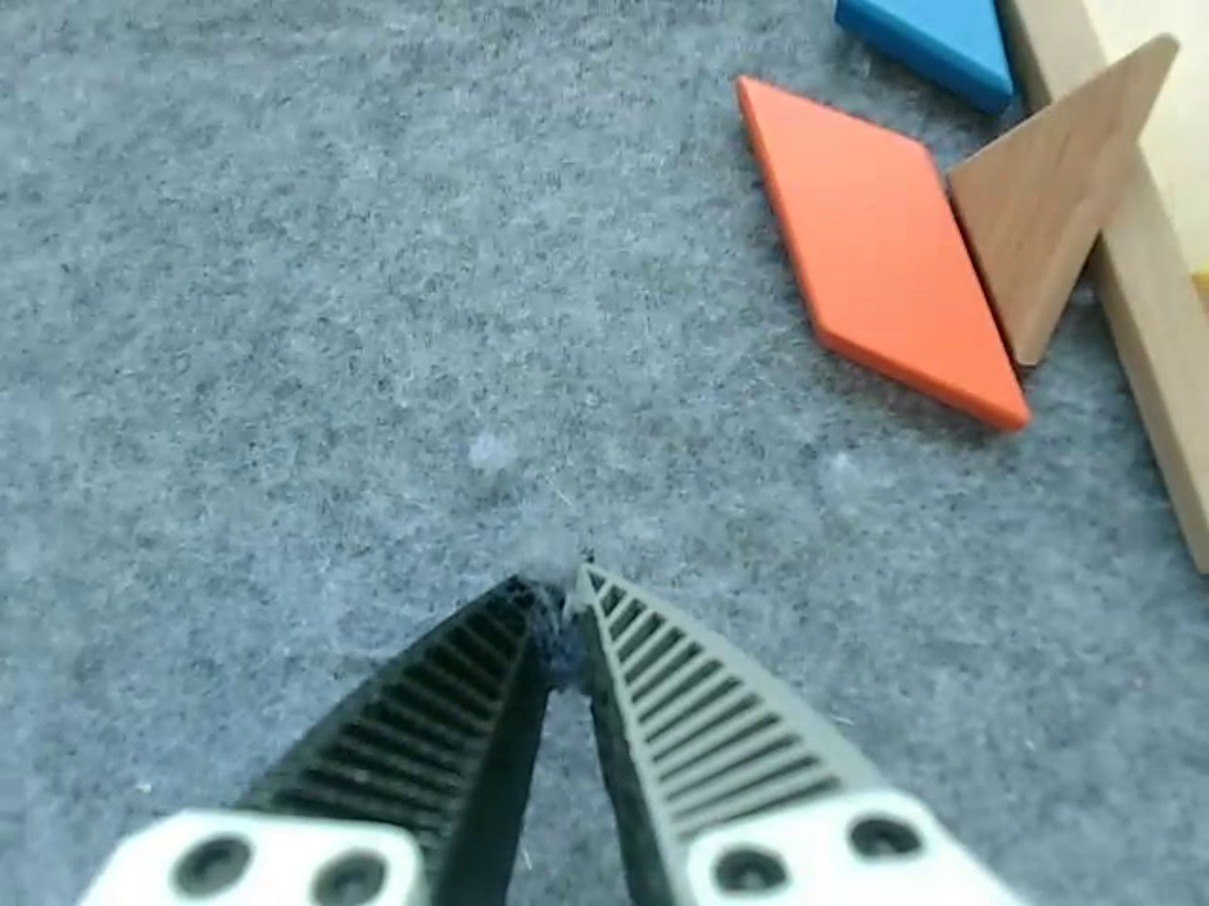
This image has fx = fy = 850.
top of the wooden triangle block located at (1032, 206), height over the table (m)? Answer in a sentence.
Its top is 0.025 metres up.
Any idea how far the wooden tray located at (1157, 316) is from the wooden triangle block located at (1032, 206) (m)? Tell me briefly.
approx 0.025 metres
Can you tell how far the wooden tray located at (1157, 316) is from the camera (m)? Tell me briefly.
0.131 metres or so.
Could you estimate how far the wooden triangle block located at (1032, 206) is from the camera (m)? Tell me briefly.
About 0.134 metres from the camera.
